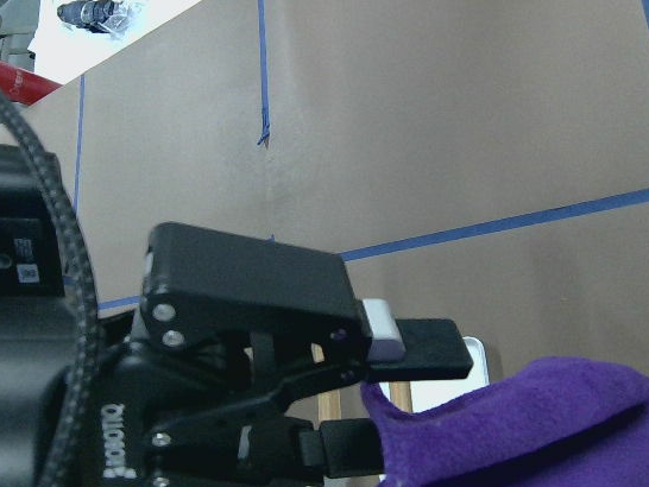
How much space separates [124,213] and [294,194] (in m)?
0.320

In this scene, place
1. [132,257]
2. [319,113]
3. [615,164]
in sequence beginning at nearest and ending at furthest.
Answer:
1. [615,164]
2. [319,113]
3. [132,257]

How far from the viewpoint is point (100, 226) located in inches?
32.90

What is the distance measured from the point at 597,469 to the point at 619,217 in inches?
9.98

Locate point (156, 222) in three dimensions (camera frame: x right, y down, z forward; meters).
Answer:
(-0.230, -0.029, 0.755)

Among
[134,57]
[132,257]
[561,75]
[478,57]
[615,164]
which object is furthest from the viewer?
[134,57]

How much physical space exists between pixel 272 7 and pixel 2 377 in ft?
2.087

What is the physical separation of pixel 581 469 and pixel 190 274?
0.170 meters

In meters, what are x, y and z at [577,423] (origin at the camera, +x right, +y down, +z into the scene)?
(0.094, 0.067, 0.206)

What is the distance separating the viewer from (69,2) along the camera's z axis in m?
1.184

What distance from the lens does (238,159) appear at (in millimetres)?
674

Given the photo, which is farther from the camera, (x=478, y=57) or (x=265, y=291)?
(x=478, y=57)

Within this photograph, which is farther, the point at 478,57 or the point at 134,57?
the point at 134,57

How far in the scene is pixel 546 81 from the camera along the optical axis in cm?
45.9

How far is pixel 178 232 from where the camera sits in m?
0.149

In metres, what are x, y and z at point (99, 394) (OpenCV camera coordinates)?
(-0.058, 0.039, 0.143)

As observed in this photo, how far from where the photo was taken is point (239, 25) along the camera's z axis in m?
0.709

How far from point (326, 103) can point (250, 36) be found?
0.172 metres

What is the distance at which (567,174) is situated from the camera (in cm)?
43.9

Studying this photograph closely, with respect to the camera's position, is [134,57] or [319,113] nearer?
[319,113]

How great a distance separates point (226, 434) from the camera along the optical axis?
16.8 centimetres

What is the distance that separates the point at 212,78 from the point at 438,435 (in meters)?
0.639

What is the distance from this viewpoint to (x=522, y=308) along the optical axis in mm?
446
